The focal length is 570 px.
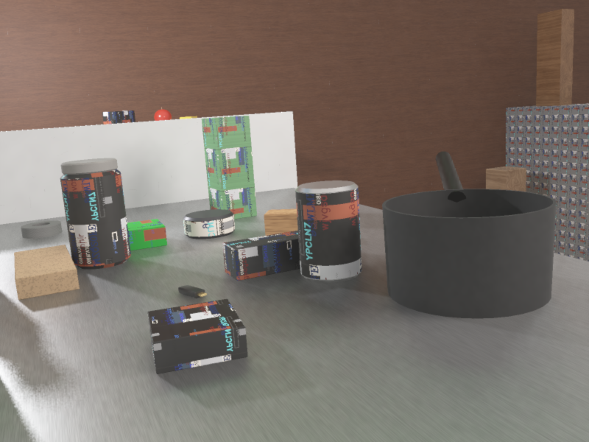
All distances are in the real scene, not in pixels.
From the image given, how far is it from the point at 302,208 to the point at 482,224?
0.218 m

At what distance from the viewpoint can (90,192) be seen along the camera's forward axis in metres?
0.766

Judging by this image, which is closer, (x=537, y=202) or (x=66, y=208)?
(x=537, y=202)

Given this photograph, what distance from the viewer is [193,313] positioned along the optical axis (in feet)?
1.668

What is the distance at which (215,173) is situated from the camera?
1.083 meters

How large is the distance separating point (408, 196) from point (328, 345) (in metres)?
0.235

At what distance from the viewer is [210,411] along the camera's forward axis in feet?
1.291

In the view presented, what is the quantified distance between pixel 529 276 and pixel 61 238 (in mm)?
803

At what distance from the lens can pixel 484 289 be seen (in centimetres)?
51.9

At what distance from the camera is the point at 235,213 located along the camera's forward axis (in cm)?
108.6

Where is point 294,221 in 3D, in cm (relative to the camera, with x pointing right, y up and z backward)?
(0.1, -0.1, -88.1)

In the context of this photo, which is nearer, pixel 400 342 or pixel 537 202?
pixel 400 342

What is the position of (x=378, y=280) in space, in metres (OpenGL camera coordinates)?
(0.097, -0.068, -0.658)

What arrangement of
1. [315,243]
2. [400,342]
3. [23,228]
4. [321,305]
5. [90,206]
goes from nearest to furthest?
1. [400,342]
2. [321,305]
3. [315,243]
4. [90,206]
5. [23,228]

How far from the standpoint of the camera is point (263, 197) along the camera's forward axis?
1.331 m

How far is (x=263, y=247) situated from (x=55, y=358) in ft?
0.908

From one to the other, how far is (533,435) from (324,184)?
389 mm

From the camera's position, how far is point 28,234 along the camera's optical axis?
3.393 ft

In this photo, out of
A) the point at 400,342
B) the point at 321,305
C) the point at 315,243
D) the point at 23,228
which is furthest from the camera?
the point at 23,228

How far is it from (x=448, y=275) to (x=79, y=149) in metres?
0.968

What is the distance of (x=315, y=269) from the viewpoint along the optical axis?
2.163ft

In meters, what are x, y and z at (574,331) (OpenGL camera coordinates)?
(0.237, -0.094, -0.483)

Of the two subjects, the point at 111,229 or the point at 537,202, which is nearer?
the point at 537,202
